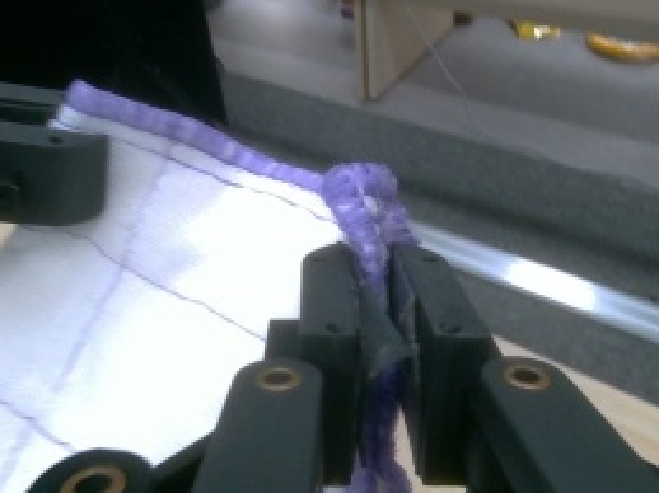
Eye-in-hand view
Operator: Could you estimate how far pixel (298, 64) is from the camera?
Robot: 1.98 m
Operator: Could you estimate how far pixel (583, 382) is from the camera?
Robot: 0.36 m
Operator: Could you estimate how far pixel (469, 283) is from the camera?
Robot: 1.23 m
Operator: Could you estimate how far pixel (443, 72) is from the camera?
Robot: 1.84 m
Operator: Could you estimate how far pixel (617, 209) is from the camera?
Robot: 1.34 m
